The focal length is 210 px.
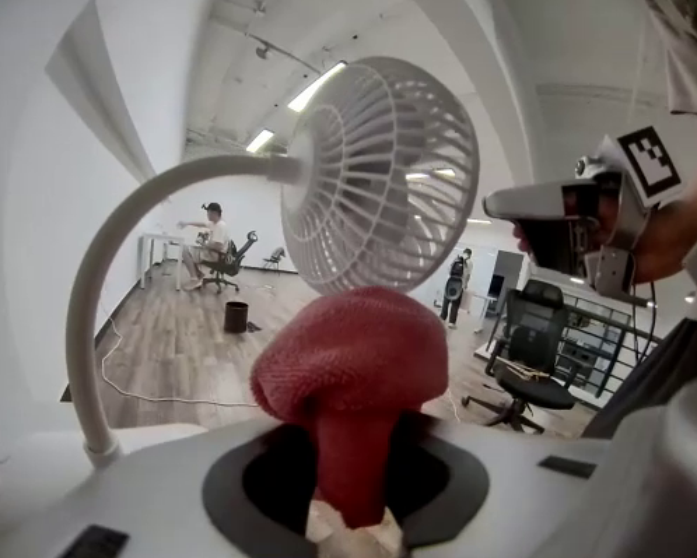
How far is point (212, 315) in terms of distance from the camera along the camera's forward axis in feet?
6.514

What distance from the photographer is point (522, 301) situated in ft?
4.617

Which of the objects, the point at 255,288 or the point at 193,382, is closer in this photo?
the point at 193,382

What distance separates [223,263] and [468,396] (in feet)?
11.002

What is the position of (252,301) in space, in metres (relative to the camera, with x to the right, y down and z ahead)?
(-1.362, 0.303, 2.816)

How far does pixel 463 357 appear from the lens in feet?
7.801

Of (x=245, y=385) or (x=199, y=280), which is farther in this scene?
(x=199, y=280)

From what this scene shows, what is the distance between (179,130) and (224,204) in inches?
75.21

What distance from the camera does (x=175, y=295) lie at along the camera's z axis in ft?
7.182

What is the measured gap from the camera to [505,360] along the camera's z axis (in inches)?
50.91

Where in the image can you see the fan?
(384, 181)

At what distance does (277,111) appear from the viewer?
3151 mm

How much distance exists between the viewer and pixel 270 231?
511.2 centimetres

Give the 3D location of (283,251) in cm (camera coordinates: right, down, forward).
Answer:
(-170.8, -76.1, 542.8)

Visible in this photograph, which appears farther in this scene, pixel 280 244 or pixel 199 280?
pixel 280 244

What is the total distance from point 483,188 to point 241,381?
232.05 inches

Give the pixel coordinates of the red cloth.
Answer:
(351, 362)

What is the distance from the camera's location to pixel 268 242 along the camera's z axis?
5126mm

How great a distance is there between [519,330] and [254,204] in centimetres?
539.5
